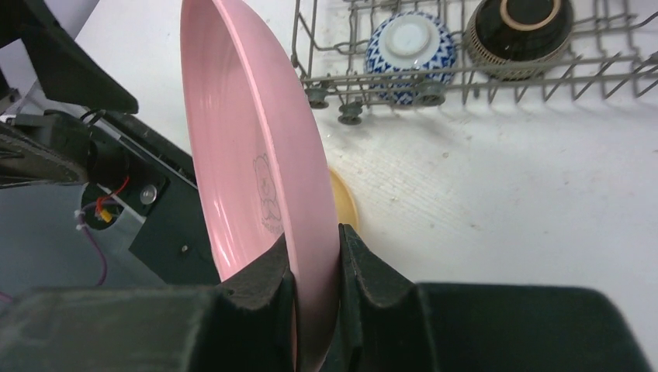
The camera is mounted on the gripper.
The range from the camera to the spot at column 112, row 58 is sixty centimetres.
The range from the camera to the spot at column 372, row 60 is forty centimetres.
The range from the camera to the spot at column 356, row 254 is ten centimetres.
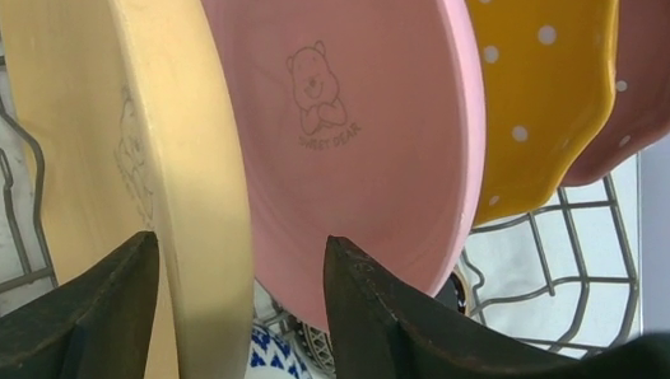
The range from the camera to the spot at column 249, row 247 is eleven centimetres.
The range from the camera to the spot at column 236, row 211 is ten centimetres.
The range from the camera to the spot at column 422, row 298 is ten centimetres.
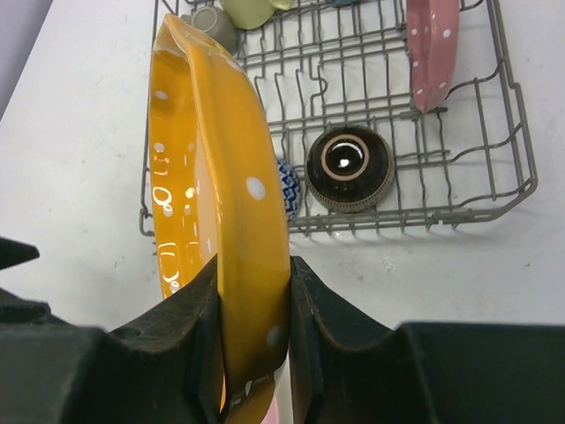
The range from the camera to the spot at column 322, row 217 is fifty centimetres.
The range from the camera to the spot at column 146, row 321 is eight centimetres.
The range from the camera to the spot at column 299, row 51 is fifty-seven centimetres.
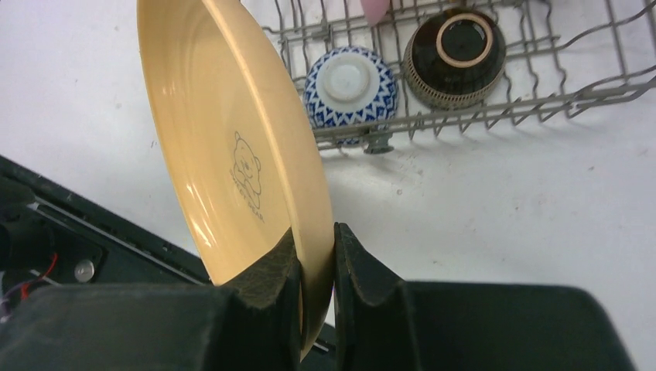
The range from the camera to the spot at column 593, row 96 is twenty-nine centimetres.
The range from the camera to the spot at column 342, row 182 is forty-one centimetres.
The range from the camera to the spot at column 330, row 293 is twelve centimetres.
